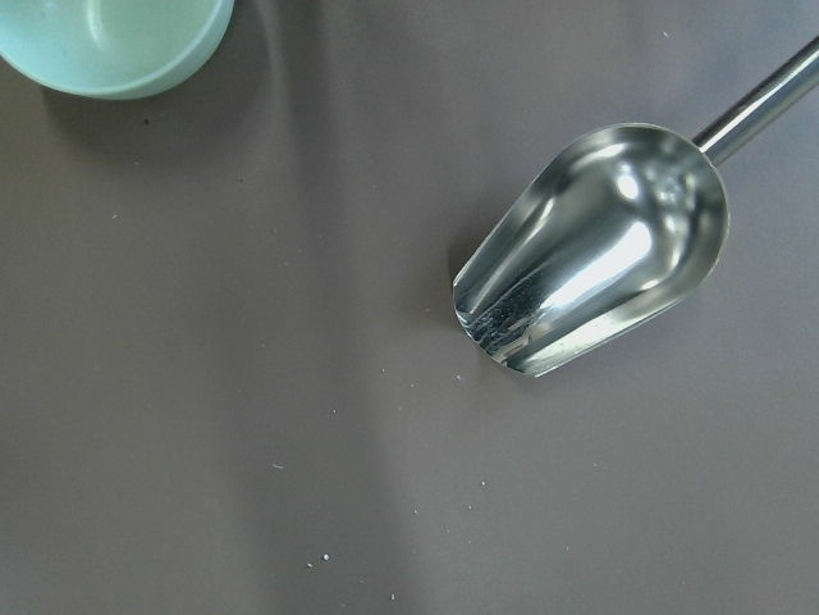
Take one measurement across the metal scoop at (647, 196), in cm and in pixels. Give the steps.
Physical span: about 9.1 cm
Endpoints: (608, 127), (698, 284)
Span in the image = sqrt((698 - 608)^2 + (284 - 127)^2) = 181 px
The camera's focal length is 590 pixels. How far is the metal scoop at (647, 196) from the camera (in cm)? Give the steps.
Depth = focal length * physical span / span in the image = 590 * 9.1 / 181 = 29.7 cm
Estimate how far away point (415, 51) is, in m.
0.33
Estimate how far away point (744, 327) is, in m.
0.33
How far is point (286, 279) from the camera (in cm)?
34.1
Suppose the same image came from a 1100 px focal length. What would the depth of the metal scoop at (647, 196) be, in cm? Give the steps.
Depth = focal length * physical span / span in the image = 1100 * 9.1 / 181 = 55.3 cm
